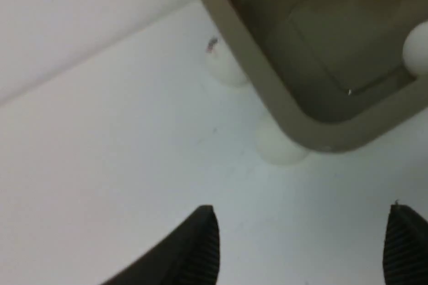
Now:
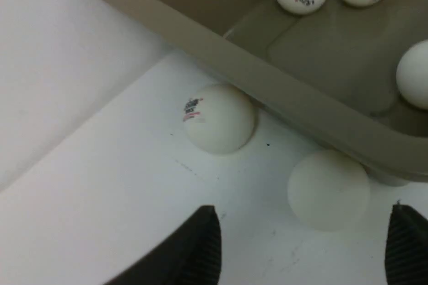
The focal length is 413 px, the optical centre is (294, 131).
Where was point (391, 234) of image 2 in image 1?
on the gripper
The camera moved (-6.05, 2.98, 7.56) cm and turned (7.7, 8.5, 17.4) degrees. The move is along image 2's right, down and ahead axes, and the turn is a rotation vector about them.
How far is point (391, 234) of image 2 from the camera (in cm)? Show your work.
Match in image 1: it moves with the camera, so can't triangulate
Estimated depth ≈ 11.3 cm
